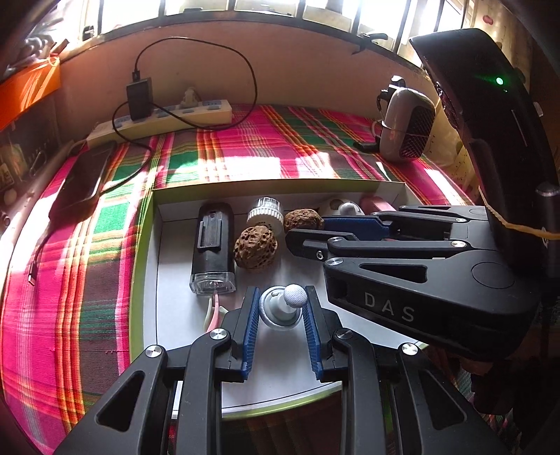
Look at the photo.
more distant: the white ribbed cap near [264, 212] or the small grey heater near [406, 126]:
the small grey heater
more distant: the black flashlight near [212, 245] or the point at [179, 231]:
the point at [179, 231]
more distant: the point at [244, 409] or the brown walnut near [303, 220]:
the brown walnut near [303, 220]
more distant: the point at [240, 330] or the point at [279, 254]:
the point at [279, 254]
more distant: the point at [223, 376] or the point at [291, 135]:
the point at [291, 135]
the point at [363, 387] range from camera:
5.0 centimeters
